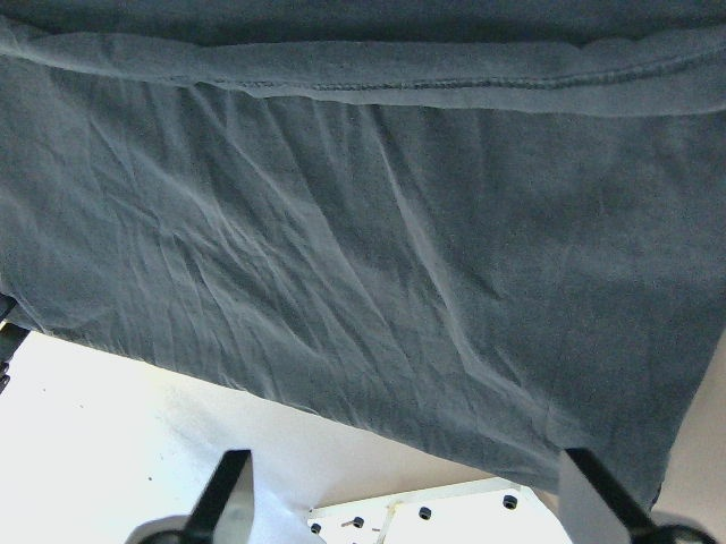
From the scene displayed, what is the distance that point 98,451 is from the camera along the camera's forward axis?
2.167 ft

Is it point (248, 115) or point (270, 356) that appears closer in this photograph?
point (248, 115)

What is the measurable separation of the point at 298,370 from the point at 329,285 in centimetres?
9.4

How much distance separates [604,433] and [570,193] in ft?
0.477

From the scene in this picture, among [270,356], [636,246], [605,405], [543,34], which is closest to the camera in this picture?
[543,34]

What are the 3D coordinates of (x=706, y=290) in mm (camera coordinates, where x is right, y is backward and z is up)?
(162, -247, -10)

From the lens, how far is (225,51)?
0.877ft

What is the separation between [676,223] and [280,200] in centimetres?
20.9

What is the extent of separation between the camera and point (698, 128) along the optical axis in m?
0.212

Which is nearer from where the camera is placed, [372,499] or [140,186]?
[140,186]

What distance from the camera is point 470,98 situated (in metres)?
0.235

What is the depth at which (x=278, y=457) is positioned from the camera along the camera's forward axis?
52.6cm

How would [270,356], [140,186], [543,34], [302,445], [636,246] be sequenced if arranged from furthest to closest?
[302,445] → [270,356] → [140,186] → [636,246] → [543,34]

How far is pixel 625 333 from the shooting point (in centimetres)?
27.1

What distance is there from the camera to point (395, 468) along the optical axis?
461 mm

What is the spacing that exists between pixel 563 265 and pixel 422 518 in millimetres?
300

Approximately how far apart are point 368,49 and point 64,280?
32.0 centimetres

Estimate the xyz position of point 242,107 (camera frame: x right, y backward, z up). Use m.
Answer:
(-0.068, -0.291, 0.091)

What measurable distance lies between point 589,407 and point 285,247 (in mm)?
204

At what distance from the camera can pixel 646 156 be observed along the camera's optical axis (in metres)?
0.225

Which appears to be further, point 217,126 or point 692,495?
point 692,495

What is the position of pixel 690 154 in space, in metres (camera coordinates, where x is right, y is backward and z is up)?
(0.136, -0.218, 0.048)

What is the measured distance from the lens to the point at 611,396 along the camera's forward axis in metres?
0.289
